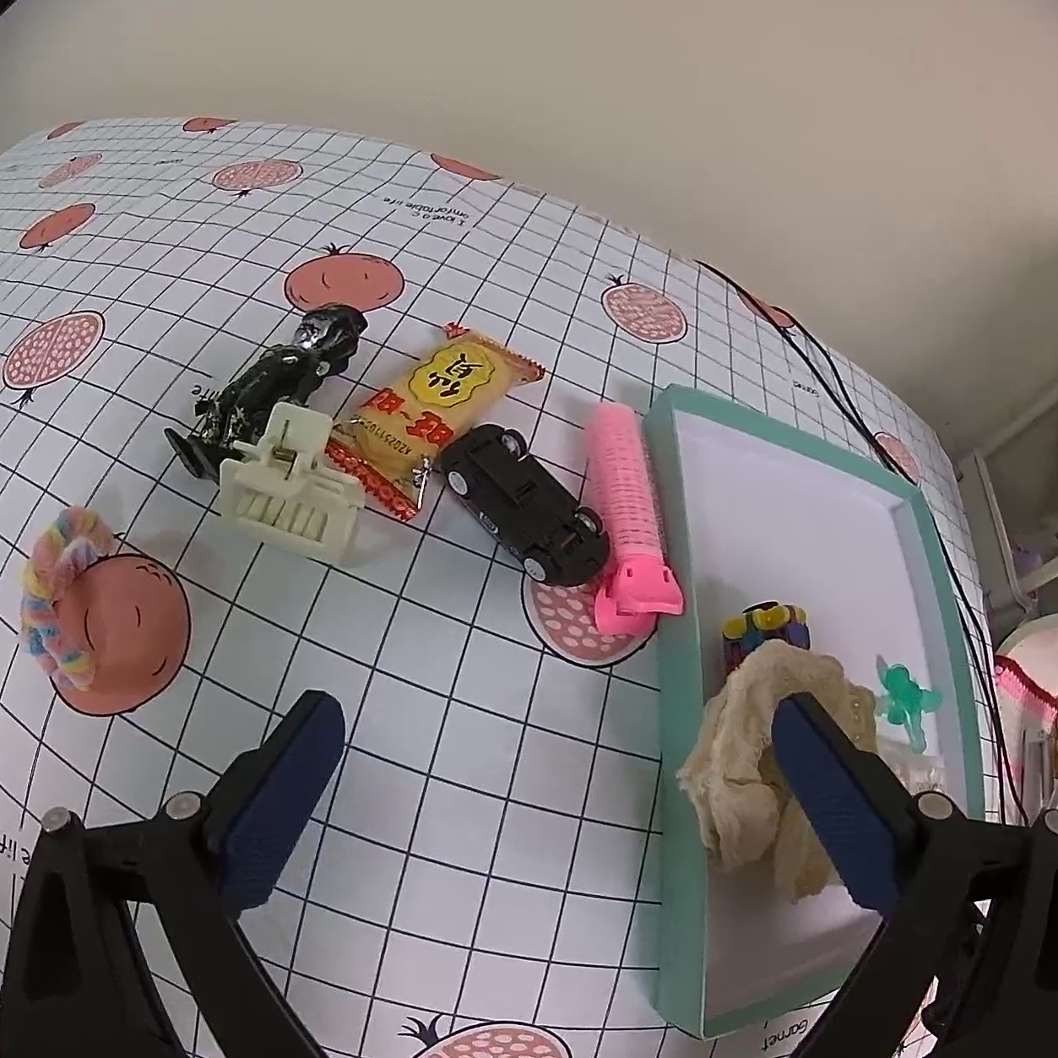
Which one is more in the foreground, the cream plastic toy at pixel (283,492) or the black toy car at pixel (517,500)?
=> The cream plastic toy
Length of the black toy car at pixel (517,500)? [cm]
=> Around 7.5 cm
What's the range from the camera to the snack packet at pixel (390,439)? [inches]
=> Around 7.4 in
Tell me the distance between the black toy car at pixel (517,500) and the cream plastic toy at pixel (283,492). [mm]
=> Around 85 mm
